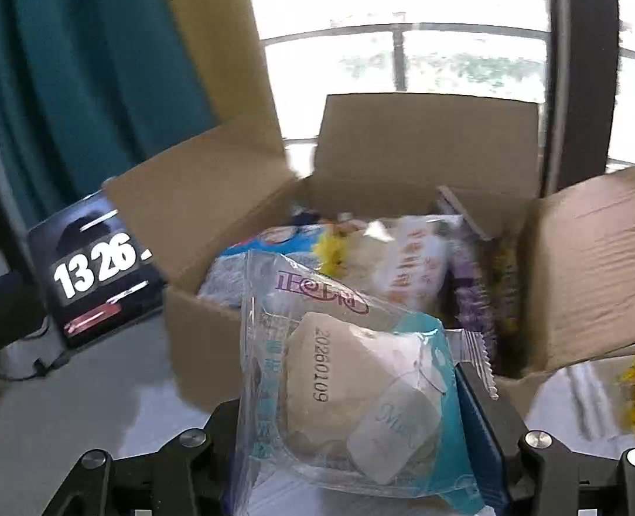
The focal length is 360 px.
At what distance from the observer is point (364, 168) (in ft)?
1.318

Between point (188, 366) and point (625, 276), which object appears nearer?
point (625, 276)

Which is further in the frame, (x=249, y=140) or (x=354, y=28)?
(x=354, y=28)

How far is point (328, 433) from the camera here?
8.6cm

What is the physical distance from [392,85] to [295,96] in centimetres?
53.4

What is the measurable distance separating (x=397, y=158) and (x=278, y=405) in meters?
0.344

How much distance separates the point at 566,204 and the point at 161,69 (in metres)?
0.438

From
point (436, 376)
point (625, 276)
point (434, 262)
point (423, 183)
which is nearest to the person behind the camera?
point (436, 376)

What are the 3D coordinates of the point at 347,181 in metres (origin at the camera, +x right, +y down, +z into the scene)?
(0.034, -0.089, 0.411)

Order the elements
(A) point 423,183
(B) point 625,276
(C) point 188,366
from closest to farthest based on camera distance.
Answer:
(B) point 625,276
(C) point 188,366
(A) point 423,183

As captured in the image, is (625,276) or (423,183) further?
(423,183)

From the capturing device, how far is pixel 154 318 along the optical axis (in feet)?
1.454

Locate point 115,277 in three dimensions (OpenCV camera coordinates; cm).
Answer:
(-27.2, 2.3, 42.8)

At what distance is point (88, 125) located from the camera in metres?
0.400

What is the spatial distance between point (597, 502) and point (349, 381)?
0.244 feet

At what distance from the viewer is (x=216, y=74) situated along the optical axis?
0.353 metres

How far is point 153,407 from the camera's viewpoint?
1.048 ft

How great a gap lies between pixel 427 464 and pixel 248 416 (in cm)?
5.1

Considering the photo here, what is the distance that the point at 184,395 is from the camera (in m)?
0.286

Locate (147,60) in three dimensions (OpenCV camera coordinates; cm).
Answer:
(-20.0, -22.3, 33.3)

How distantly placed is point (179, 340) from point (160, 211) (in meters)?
0.116

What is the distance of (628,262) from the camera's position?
0.162 meters

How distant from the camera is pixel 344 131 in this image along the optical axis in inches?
16.33
